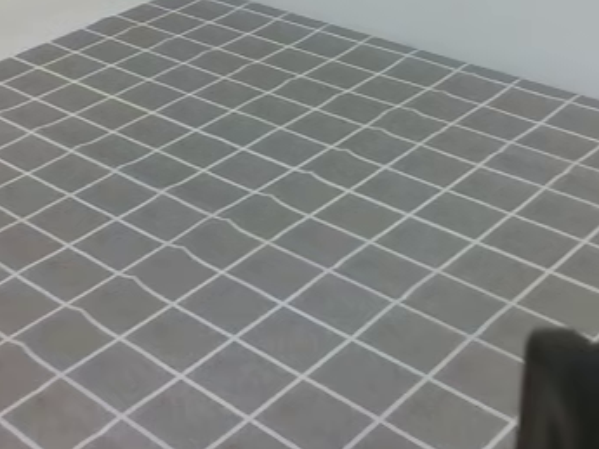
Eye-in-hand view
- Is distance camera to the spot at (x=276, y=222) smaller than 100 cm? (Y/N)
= Y
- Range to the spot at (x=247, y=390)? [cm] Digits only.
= 51.4
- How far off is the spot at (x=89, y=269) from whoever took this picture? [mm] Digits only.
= 606
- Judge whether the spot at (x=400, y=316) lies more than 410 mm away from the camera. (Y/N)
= Y
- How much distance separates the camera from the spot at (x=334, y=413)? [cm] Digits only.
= 49.9
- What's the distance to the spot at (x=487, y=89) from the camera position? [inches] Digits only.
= 31.3
